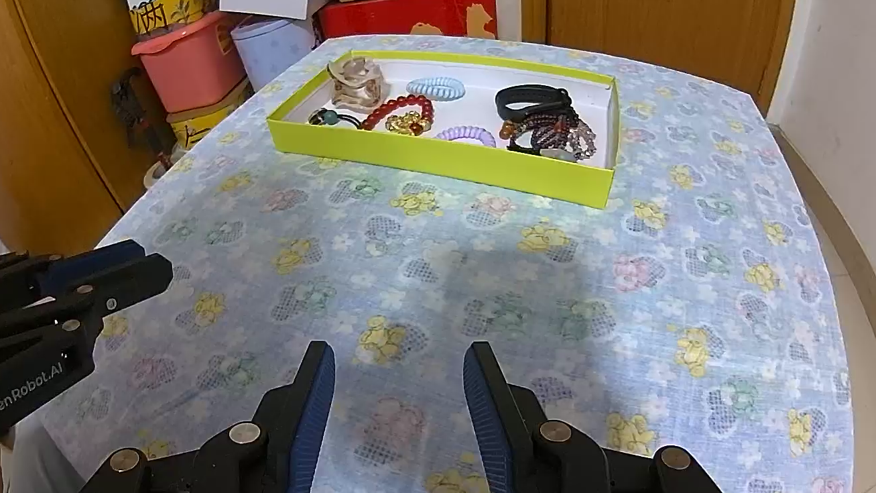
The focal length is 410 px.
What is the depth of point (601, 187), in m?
0.240
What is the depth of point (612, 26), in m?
0.861
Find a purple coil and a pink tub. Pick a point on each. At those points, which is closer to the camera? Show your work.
Purple coil: pixel (467, 131), depth ≈ 32.0 cm
Pink tub: pixel (192, 64), depth ≈ 78.6 cm
Comparison: 32.0 < 78.6
Closer to the camera: purple coil
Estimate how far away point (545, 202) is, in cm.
26.4
